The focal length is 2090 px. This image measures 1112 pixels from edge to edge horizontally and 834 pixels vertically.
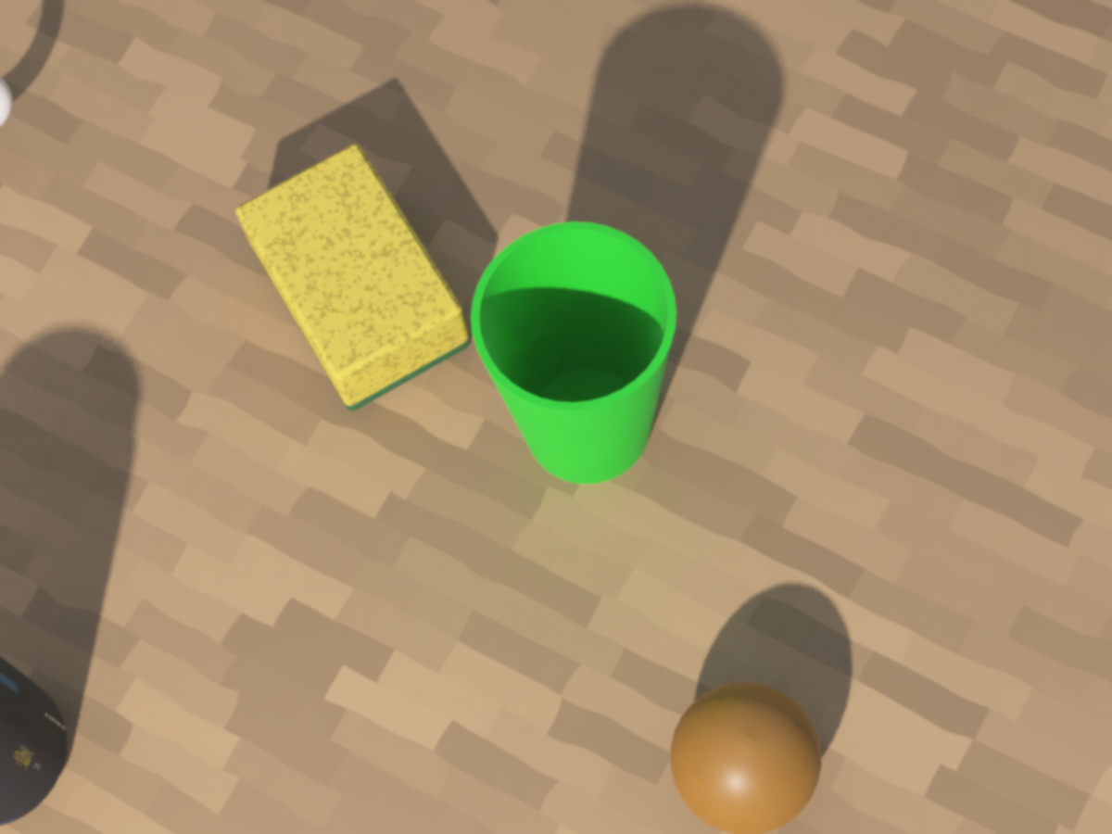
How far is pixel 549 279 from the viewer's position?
31.41 inches

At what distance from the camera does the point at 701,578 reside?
83.8 centimetres

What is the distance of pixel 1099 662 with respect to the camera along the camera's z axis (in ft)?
2.678

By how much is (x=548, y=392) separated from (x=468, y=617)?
100mm

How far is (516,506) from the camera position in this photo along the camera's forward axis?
0.853 m

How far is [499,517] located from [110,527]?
0.161 m

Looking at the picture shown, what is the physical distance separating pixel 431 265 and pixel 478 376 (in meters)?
0.054

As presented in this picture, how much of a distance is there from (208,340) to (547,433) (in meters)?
0.182

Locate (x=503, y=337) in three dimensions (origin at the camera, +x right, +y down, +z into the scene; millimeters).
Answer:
(-20, -30, 799)

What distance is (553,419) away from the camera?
75.9 centimetres

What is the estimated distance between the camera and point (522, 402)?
0.753 metres

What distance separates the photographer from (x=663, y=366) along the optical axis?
0.761 meters

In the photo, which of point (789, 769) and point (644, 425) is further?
point (644, 425)

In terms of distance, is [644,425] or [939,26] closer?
[644,425]

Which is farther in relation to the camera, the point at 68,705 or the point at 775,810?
the point at 68,705

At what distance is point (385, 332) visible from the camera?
0.841 m

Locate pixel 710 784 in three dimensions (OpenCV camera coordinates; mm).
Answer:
(56, 134, 759)

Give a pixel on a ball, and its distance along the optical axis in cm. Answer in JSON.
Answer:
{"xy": [745, 758], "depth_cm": 75.5}
